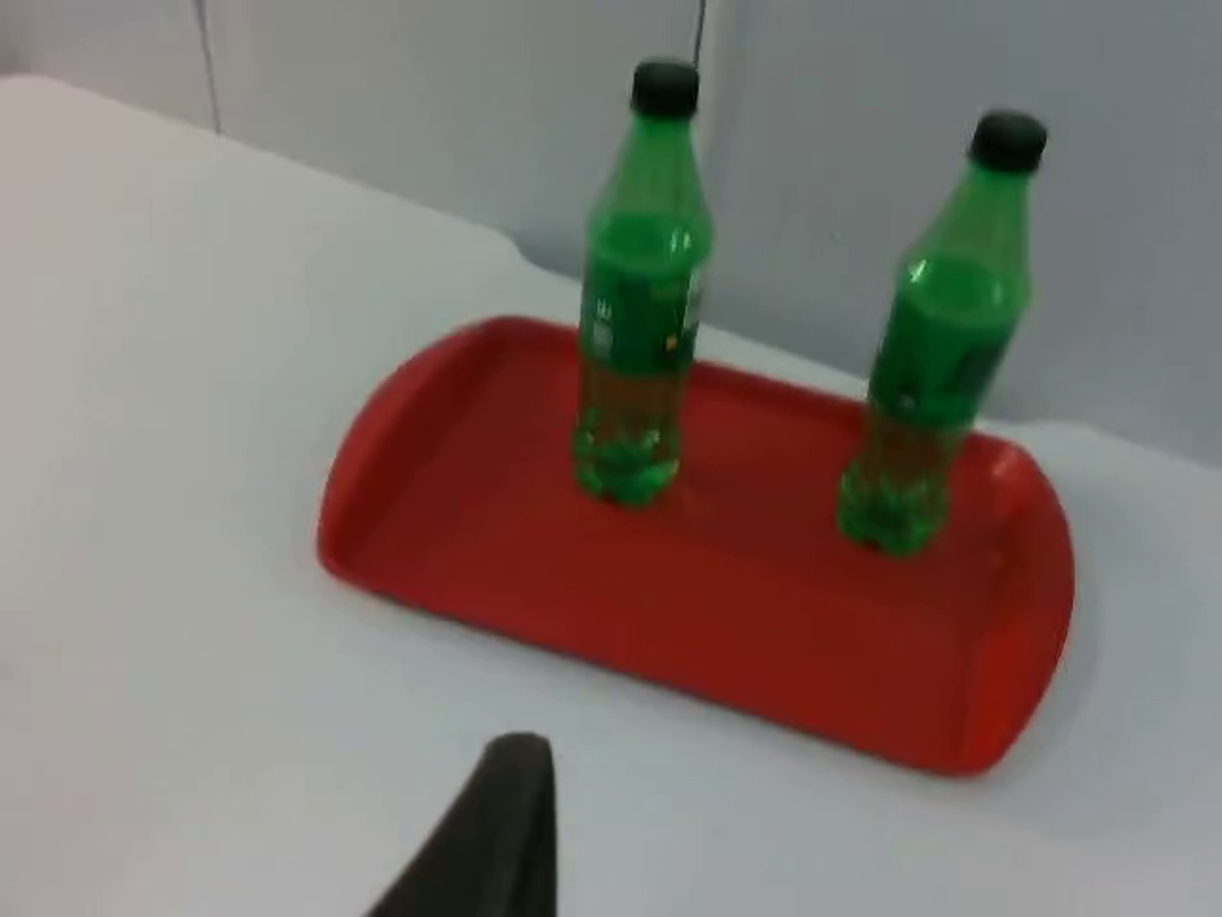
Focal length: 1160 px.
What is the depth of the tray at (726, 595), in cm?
61.2
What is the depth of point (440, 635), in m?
0.573
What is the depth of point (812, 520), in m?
0.654
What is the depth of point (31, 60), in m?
1.004
